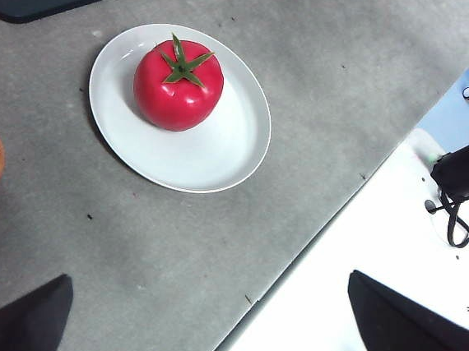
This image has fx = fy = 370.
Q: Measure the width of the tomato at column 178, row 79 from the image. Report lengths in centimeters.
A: 8.2 cm
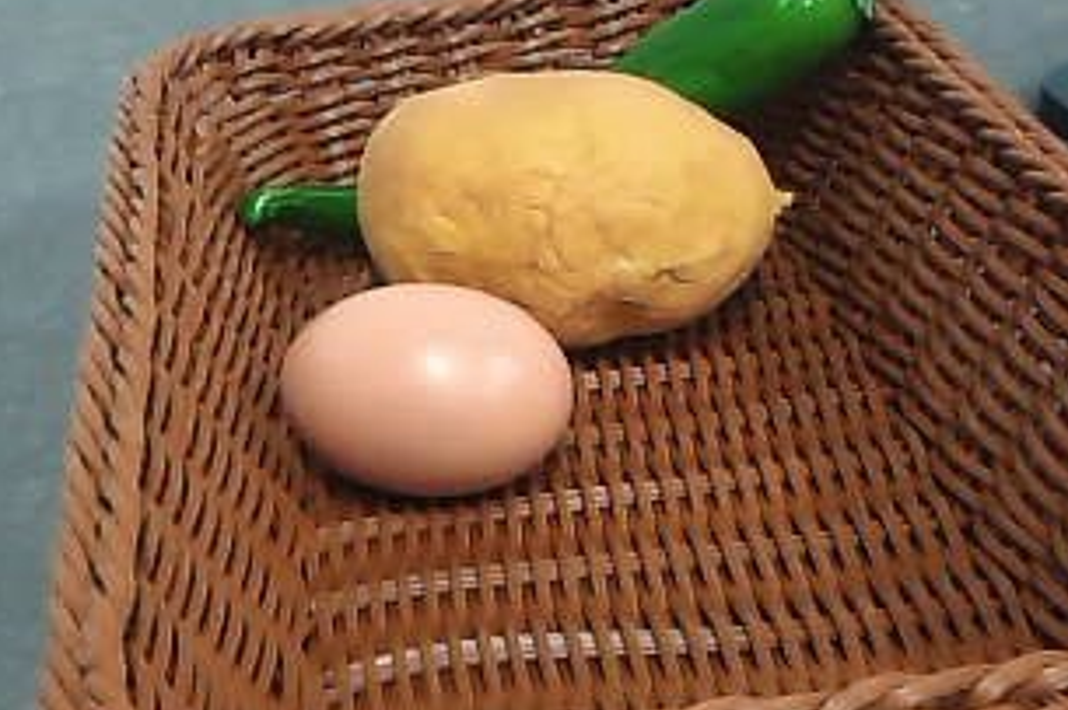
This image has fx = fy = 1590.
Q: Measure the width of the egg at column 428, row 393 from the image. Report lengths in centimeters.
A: 5.8 cm
